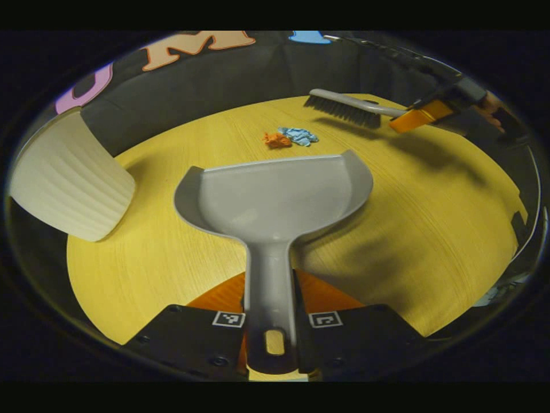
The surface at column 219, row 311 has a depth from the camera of 7.9 cm.
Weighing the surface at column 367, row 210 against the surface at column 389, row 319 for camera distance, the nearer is the surface at column 389, row 319.
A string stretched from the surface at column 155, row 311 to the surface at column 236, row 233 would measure 14.2 cm.
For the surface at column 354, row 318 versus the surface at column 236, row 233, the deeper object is the surface at column 236, row 233.
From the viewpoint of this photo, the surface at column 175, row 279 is 15.8 cm away.
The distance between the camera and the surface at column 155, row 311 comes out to 13.2 cm.
